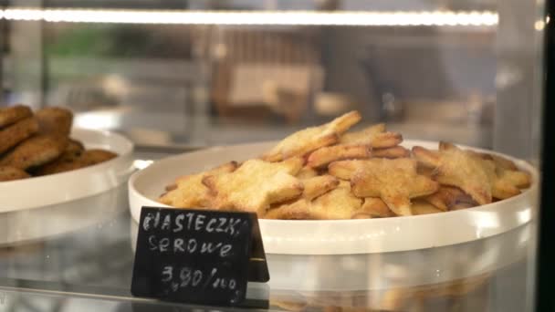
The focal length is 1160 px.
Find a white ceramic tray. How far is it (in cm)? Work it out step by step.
Location: (345, 228)
Edges: (129, 187), (526, 223)
Span in the image = √((526 - 129)² + (223 - 187)²) = 399 px
Physical span ≈ 30.3 cm
Depth = focal length · physical span / span in the image = 1160 · 30.3 / 399 = 88.1 cm
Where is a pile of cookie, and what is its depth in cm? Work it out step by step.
Location: (350, 177)
Edges: (167, 188), (528, 174)
Span in the image = √((528 - 167)² + (188 - 174)²) = 361 px
Physical span ≈ 28.0 cm
Depth = focal length · physical span / span in the image = 1160 · 28.0 / 361 = 90.0 cm
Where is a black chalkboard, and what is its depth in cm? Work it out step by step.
Location: (197, 256)
Edges: (135, 254), (265, 258)
Span in the image = √((265 - 135)² + (258 - 254)²) = 130 px
Physical span ≈ 9.2 cm
Depth = focal length · physical span / span in the image = 1160 · 9.2 / 130 = 82.1 cm
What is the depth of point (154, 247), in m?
0.834
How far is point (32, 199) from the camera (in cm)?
105.8
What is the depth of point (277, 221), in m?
0.871
